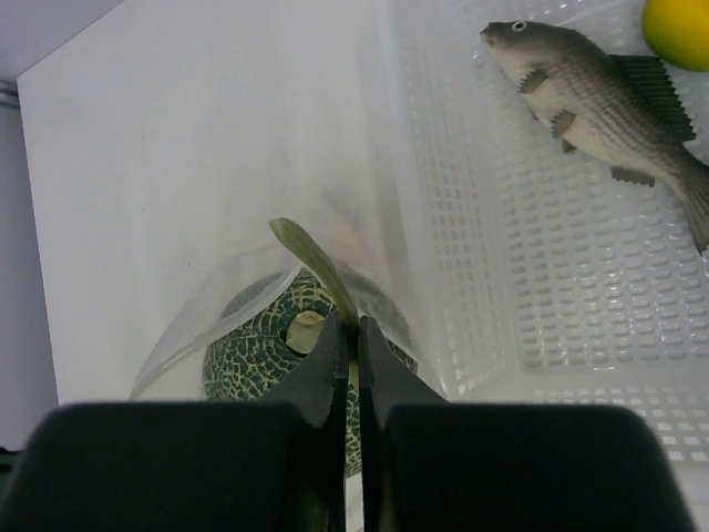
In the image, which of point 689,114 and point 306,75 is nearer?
point 689,114

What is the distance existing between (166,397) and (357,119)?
15.77 inches

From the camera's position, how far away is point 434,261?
282mm

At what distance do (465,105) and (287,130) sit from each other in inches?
7.36

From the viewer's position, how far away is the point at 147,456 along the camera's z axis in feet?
0.105

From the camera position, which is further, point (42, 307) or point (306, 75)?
point (42, 307)

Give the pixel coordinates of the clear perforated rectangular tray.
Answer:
(520,277)

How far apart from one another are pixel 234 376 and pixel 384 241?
0.767 ft

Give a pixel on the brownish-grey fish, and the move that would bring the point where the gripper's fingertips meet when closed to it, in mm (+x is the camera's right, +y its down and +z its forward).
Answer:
(598, 111), offset (162, -126, 137)

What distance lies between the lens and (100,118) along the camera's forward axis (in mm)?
582

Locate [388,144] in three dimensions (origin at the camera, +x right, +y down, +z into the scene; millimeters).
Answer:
(27, -115, 397)

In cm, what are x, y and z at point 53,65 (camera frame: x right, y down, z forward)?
(-44.8, -30.0, 62.9)

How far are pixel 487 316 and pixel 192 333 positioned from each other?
0.348 m

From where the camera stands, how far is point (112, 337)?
58.1 centimetres

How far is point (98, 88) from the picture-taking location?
58.3 cm

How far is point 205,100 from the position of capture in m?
0.496

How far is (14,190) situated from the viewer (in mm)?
678

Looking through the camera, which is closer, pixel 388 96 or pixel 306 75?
pixel 388 96

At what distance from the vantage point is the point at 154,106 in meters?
0.534
